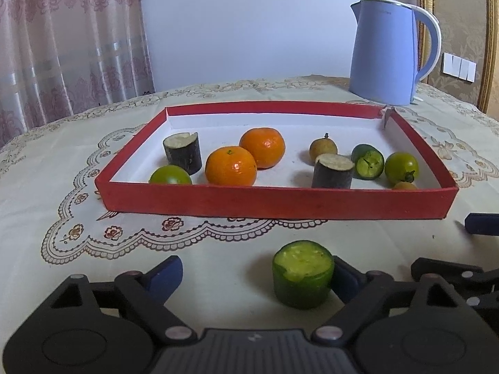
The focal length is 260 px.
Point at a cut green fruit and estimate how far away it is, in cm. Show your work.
Pixel: (302, 266)
Opposite edges: (273, 274), (332, 274)
Apparent size = 332 - 273 = 59 px
Actual size ≈ 3.0 cm
Depth = focal length · actual size / apparent size = 260 · 3.0 / 59 = 13.2 cm
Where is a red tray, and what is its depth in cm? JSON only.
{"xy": [122, 185], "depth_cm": 18.6}
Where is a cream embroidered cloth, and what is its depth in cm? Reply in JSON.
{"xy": [49, 228], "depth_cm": 19.1}
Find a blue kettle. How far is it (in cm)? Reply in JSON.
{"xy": [385, 73], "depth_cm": 43.2}
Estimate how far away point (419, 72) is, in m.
0.425
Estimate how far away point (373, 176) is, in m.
0.231
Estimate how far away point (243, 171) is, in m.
0.204
